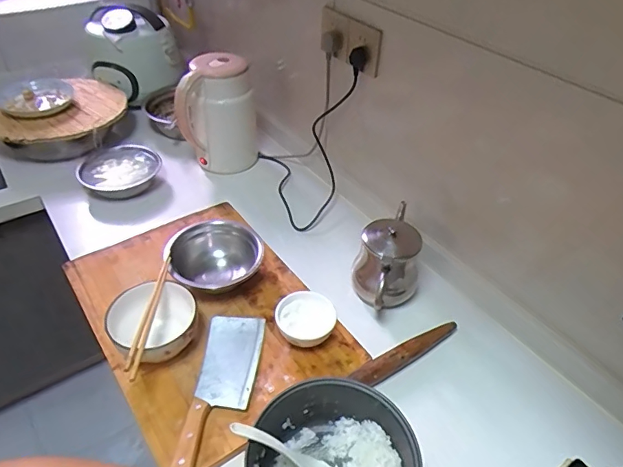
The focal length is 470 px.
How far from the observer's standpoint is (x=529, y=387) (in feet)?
2.665

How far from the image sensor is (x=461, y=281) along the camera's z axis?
0.910 m

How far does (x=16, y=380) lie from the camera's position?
4.674 feet

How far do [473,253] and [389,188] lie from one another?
38.3cm

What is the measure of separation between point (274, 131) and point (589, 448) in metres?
0.908

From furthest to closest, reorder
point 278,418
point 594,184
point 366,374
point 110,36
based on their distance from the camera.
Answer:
1. point 110,36
2. point 594,184
3. point 366,374
4. point 278,418

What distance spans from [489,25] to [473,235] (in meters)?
0.525

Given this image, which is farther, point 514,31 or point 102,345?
point 514,31

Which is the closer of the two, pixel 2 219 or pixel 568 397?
pixel 568 397

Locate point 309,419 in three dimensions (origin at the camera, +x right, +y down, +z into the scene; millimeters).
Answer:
(-2, 267, 676)

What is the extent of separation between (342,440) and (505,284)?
1.488ft

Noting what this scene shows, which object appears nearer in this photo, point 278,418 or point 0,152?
point 278,418

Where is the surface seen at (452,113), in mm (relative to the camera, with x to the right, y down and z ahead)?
(363, -310, 1215)

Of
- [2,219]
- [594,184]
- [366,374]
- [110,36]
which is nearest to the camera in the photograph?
[366,374]

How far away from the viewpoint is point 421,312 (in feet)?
2.835

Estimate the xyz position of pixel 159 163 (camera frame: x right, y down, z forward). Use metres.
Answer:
(-0.352, -0.163, 1.087)

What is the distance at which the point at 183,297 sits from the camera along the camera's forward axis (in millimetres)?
792

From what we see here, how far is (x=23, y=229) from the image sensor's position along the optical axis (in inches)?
44.17

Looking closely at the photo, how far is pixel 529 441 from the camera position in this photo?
0.775m

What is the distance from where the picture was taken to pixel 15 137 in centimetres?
109.8

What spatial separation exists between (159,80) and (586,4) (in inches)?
45.08

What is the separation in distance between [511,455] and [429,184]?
28.09 inches

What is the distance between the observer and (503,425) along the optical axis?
2.609ft
